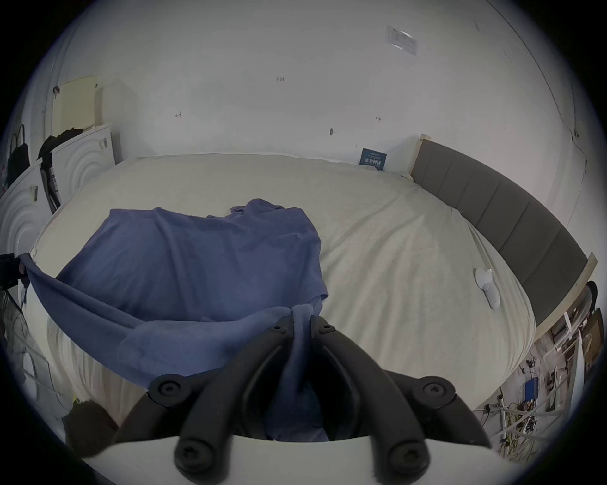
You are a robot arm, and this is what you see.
Operator: Is it the shirt at pixel 184,262 or pixel 380,113 that's closer to the camera?
Robot: the shirt at pixel 184,262
Operator: Check if pixel 327,201 is closer to camera than pixel 224,273. (yes/no)
Robot: no
Operator: What's the camera's distance to pixel 360,110?
Robot: approximately 33.5 in
